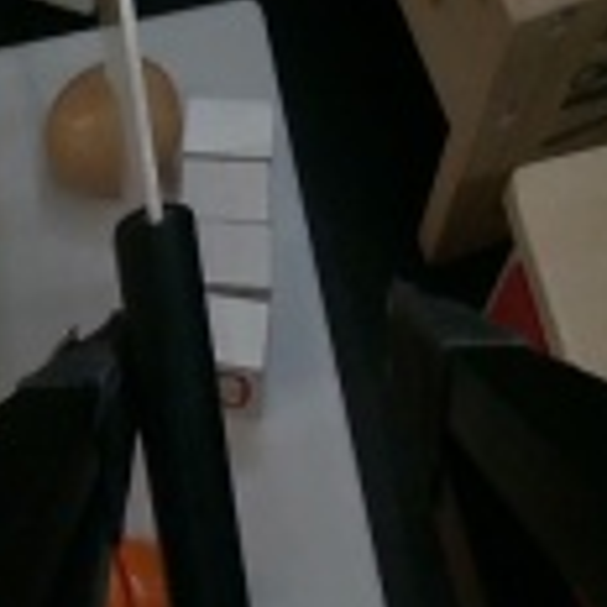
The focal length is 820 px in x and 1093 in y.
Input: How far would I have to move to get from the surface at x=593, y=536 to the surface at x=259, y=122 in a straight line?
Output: 25.2 cm.
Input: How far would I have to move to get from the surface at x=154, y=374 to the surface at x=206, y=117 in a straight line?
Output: 21.3 cm.
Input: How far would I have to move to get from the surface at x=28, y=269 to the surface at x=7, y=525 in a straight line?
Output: 26.4 cm.
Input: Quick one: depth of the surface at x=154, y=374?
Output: 11.9 cm.
